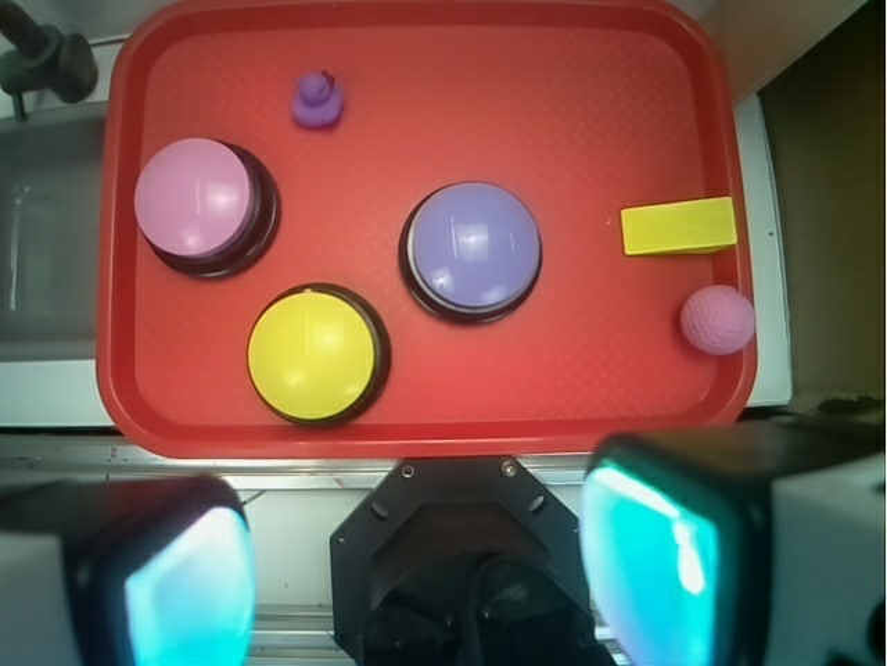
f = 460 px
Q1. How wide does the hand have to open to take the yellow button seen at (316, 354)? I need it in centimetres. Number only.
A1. 7.1

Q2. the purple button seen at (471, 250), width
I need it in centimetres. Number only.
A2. 7.9

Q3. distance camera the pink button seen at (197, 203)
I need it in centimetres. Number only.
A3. 25.8

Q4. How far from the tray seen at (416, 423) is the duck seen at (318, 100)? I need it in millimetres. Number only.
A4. 208

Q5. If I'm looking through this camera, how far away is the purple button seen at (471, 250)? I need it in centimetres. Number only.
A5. 26.0

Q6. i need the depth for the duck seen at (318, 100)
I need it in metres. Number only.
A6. 0.276

